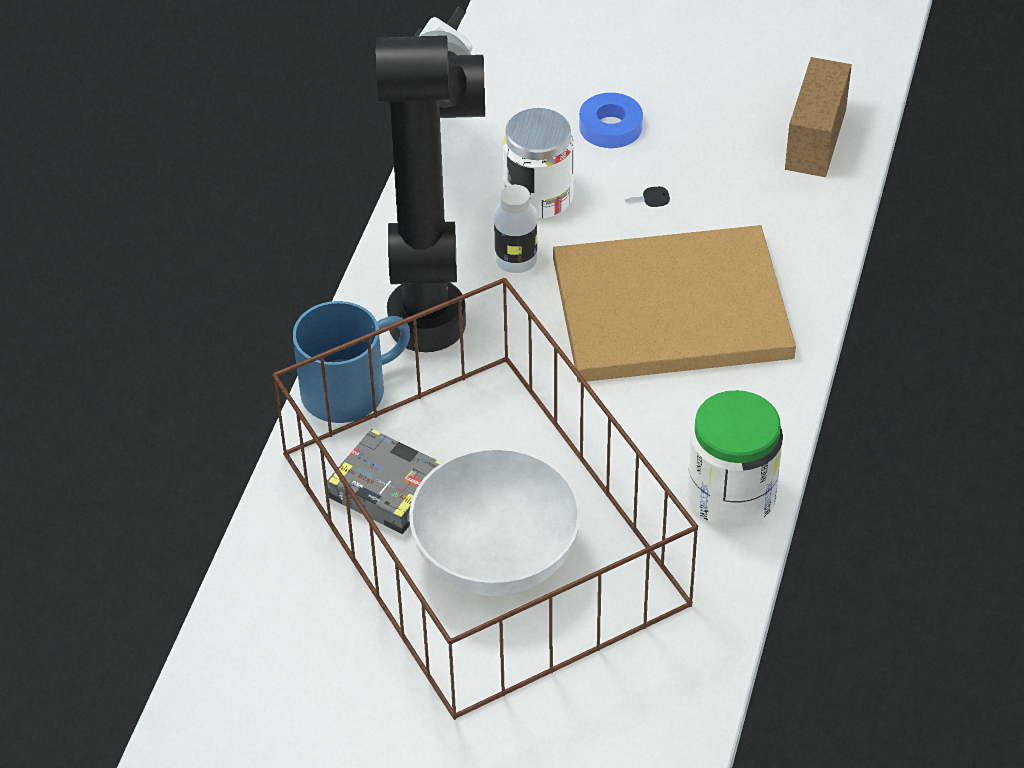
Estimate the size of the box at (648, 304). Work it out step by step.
Real size ≈ 22.2 cm
Endpoints: (564, 314), (779, 291)
Apparent size = √((779 - 564)² + (314 - 291)²) = 216 px
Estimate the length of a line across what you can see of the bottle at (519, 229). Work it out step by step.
Real size ≈ 4.3 cm
Endpoints: (494, 229), (536, 229)
Apparent size = 536 - 494 = 42 px
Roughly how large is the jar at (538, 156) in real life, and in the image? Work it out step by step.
Real size ≈ 11.6 cm
Endpoints: (538, 108), (538, 217)
Apparent size = 217 - 108 = 109 px
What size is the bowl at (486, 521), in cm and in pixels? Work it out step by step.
Real size ≈ 15.7 cm
Endpoints: (410, 521), (579, 521)
Apparent size = 579 - 410 = 169 px
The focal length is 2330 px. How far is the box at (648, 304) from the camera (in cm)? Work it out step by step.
Depth = focal length · real size / apparent size = 2330 · 22.2 / 216 = 239.5 cm
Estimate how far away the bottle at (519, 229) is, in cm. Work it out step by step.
Depth = focal length · real size / apparent size = 2330 · 4.3 / 42 = 238.5 cm
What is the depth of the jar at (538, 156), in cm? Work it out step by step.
Depth = focal length · real size / apparent size = 2330 · 11.6 / 109 = 248.0 cm
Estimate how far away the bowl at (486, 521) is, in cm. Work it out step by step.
Depth = focal length · real size / apparent size = 2330 · 15.7 / 169 = 216.5 cm
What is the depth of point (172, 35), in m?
3.635
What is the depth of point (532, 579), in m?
2.110
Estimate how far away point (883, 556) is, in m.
2.950
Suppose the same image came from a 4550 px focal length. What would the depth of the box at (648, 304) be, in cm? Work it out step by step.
Depth = focal length · real size / apparent size = 4550 · 22.2 / 216 = 467.6 cm
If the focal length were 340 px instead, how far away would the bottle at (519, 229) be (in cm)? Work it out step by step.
Depth = focal length · real size / apparent size = 340 · 4.3 / 42 = 34.8 cm
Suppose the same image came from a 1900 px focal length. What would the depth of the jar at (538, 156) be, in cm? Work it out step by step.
Depth = focal length · real size / apparent size = 1900 · 11.6 / 109 = 202.2 cm
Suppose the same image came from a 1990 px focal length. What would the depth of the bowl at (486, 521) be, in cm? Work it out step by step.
Depth = focal length · real size / apparent size = 1990 · 15.7 / 169 = 184.9 cm
